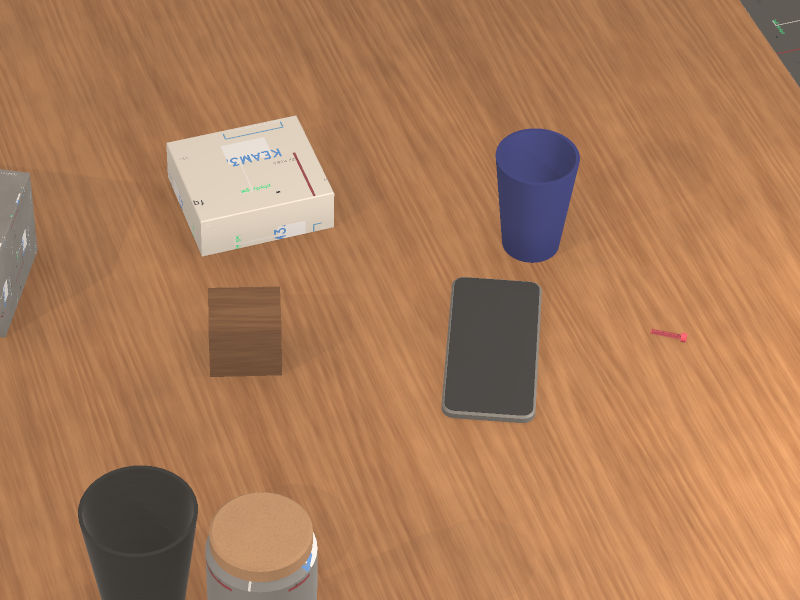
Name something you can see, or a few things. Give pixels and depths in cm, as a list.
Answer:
- block (245, 331): 209.0 cm
- cup (136, 527): 195.3 cm

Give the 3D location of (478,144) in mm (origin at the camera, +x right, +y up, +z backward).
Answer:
(68, 135, -2327)

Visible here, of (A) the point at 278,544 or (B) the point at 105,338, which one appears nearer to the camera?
(A) the point at 278,544

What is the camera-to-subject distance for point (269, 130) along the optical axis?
2273 mm

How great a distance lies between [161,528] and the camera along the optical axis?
1.951 m

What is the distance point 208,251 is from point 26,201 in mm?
159

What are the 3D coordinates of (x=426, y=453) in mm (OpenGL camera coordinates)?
(20, -119, -2073)

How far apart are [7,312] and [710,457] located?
56.9 centimetres

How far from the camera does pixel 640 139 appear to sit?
233.7 centimetres

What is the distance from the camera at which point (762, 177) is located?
230.6 cm

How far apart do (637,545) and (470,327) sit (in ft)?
0.818

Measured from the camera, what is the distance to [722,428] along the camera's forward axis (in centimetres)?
210.0

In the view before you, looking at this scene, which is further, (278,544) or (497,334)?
(497,334)

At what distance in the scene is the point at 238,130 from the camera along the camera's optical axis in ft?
7.453

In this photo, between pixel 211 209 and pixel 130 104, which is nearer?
pixel 211 209

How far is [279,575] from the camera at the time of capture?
181.6 cm

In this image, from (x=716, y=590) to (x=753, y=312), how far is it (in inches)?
11.62

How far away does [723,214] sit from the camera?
2.272 meters
